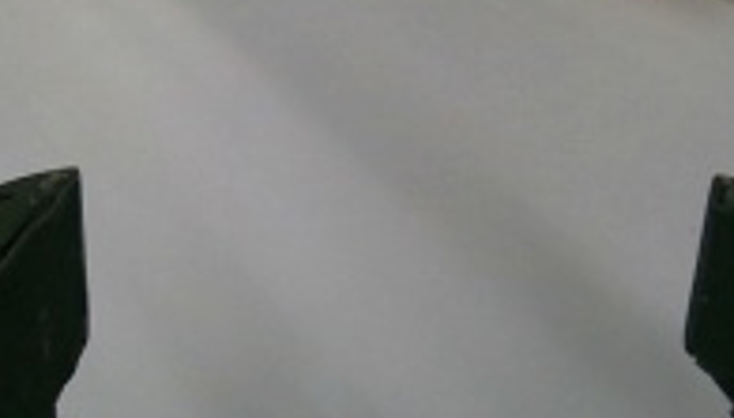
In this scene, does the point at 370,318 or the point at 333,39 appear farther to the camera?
the point at 333,39

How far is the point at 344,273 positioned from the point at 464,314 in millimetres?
27

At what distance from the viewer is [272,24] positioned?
22.3 centimetres

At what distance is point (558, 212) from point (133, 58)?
116mm

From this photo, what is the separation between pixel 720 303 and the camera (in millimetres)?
100

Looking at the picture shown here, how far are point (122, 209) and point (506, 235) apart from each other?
8.9 cm

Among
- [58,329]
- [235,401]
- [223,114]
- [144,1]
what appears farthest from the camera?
[144,1]

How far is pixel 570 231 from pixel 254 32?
0.099m

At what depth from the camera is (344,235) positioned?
0.614 ft

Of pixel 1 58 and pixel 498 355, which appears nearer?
pixel 498 355

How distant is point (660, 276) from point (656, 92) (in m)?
0.056

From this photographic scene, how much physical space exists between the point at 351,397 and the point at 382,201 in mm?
48

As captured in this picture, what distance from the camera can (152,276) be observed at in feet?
0.586

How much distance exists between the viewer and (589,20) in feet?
0.755

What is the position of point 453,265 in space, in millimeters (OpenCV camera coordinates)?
(19, 12, 184)

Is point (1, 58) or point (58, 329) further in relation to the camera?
point (1, 58)

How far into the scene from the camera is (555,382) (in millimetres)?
171

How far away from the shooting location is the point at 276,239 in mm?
186

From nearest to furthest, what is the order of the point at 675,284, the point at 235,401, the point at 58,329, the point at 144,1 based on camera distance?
the point at 58,329 < the point at 235,401 < the point at 675,284 < the point at 144,1

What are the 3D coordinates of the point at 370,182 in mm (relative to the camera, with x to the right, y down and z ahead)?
(1, -6, 195)

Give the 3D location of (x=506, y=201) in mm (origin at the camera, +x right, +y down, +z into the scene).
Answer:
(32, -2, 195)

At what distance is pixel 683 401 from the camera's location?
170 millimetres

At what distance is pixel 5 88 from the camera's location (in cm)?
20.6
